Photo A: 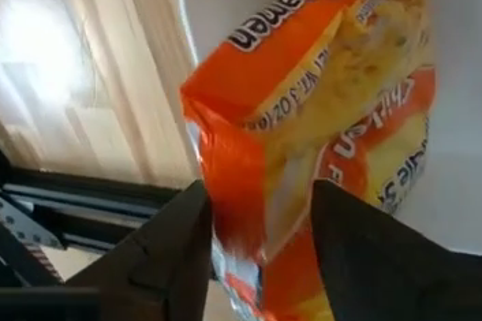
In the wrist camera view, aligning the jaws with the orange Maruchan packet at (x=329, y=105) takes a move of 0.016 meters to the right and 0.022 meters up.
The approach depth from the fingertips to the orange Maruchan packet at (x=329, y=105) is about 0.007 meters.
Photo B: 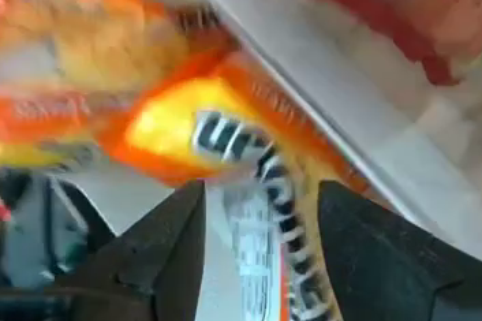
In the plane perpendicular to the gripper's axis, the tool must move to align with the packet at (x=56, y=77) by 0.071 meters to the left and 0.016 meters up.
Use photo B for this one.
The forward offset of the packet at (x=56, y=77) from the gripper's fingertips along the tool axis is 0.061 meters.
